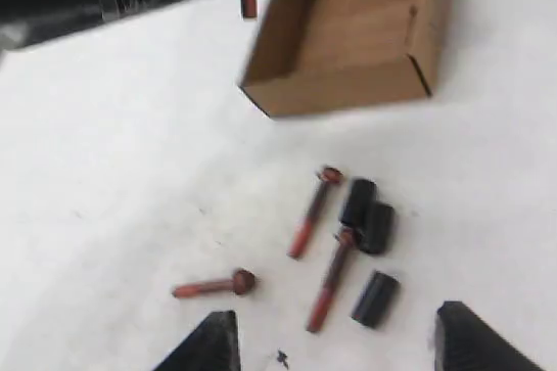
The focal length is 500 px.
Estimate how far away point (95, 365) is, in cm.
37.3
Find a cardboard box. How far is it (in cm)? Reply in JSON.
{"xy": [349, 38], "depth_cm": 39.5}
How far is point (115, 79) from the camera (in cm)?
51.0
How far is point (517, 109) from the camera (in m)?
0.312
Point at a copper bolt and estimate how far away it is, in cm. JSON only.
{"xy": [241, 283], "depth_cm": 33.4}
